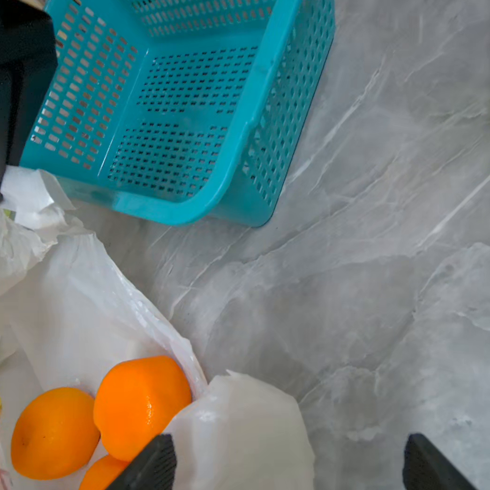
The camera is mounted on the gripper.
**Between saying the orange at <56, 433> is on the photo's right and saying it is on the photo's left, which is accurate, the second or the first?**
The second

**Relative to the orange at <56, 433>, which way, left or right in the camera view, is the gripper's sideways misalignment?**
Right

**If this photo were printed as a transparency, would the teal lattice basket at <171, 118> appear on the left or right when viewed face-down?**
Right

